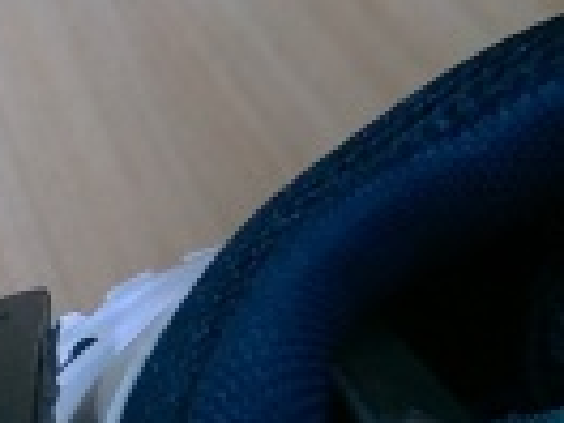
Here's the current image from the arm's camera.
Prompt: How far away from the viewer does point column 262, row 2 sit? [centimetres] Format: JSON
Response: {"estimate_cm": 21.1}

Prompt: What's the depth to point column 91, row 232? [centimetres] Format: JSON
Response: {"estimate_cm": 19.0}

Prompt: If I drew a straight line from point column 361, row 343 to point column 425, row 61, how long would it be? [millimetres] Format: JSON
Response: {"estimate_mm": 136}

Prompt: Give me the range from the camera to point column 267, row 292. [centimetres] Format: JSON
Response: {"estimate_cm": 8.1}

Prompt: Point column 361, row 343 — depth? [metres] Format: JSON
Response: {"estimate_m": 0.087}

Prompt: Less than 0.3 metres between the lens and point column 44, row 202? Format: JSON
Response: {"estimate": true}

